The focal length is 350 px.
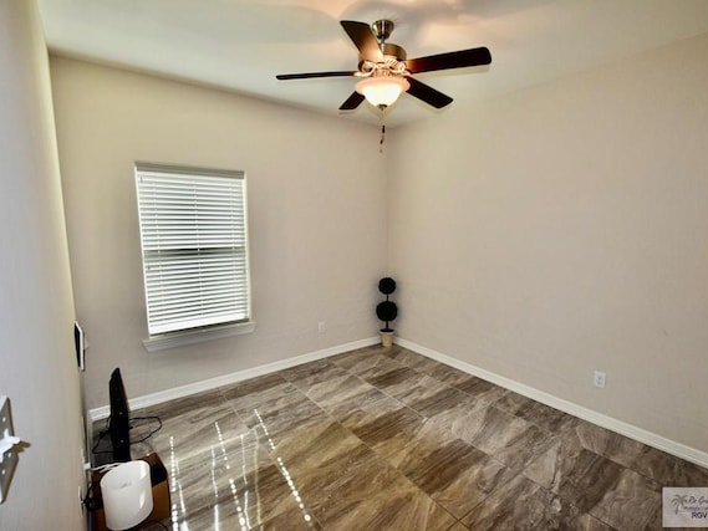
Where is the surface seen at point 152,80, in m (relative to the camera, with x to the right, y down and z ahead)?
(-1.60, -1.48, 2.81)

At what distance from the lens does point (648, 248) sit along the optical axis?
241cm

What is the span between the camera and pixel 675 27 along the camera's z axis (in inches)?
81.8

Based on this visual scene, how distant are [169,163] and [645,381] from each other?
13.1 feet

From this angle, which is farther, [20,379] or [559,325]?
[559,325]

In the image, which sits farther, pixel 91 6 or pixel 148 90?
pixel 148 90

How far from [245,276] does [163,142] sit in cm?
133

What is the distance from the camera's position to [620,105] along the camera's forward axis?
8.13 feet

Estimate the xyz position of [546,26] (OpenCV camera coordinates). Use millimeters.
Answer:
(1160, -1438, 2105)

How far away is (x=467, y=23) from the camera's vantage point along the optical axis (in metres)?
2.08

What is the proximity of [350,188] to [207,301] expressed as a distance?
6.42ft

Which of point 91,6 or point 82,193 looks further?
point 82,193

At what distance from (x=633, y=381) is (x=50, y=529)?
10.7 feet

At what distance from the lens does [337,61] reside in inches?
101

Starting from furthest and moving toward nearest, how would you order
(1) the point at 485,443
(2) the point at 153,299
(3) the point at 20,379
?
(2) the point at 153,299 > (1) the point at 485,443 > (3) the point at 20,379

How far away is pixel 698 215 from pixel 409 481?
2.46 m

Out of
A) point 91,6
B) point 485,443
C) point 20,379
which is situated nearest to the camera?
point 20,379

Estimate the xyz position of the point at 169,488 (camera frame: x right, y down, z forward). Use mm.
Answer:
(-1082, 1308, 2074)

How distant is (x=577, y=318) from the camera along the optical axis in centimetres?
280

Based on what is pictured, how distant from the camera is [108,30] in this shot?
2.17m

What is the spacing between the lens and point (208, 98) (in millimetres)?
3056

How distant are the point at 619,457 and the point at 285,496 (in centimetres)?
220

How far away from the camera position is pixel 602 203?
260 centimetres
